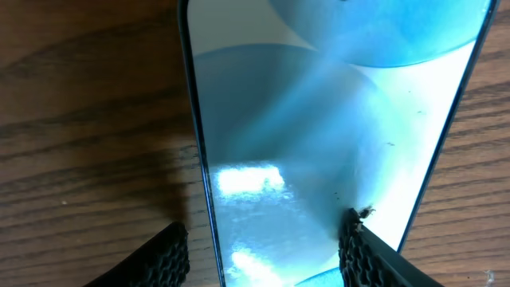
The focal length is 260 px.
The side offset from the fingertips to the phone works out to 2 cm to the right.
Seen from the camera, the phone lies at a depth of 7 cm.
